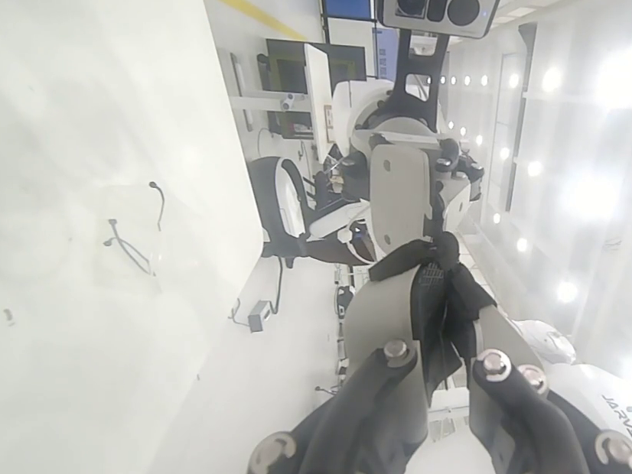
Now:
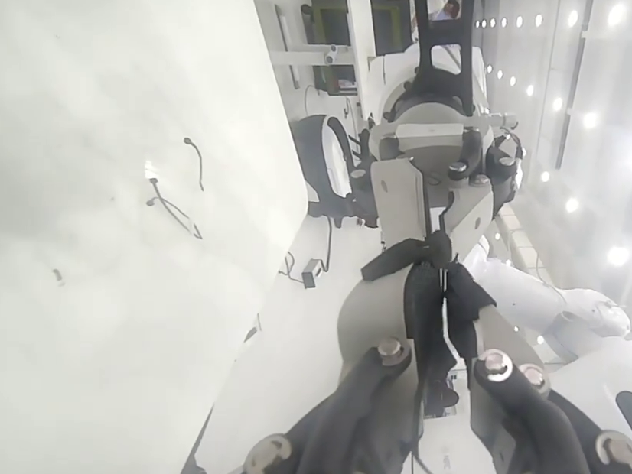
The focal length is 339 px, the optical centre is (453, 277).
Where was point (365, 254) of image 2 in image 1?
[319, 292]
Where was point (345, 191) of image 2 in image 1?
[298, 231]
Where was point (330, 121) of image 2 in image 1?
[284, 162]
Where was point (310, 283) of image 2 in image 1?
[256, 326]
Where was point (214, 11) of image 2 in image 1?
[181, 65]
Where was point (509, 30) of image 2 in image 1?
[458, 87]
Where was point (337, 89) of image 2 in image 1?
[291, 132]
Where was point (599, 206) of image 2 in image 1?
[547, 245]
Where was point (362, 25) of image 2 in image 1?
[319, 77]
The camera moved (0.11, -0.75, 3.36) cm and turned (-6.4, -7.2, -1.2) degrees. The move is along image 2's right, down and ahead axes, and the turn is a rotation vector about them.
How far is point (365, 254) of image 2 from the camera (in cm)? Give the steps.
In image 1: (319, 292)
Lens distortion: small
Without the rotation = (319, 292) rotated by (6.4, 7.2, 1.2) degrees = (366, 252)
Shift in y = 252 - 254 = -2 px, too small to triangulate
Depth by eye: about 406.6 cm
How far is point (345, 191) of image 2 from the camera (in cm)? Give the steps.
In image 1: (298, 231)
Lens distortion: small
Without the rotation = (298, 231) rotated by (6.4, 7.2, 1.2) degrees = (346, 192)
Shift in x = 346 - 345 = 1 px, too small to triangulate
Depth by eye: about 251.8 cm
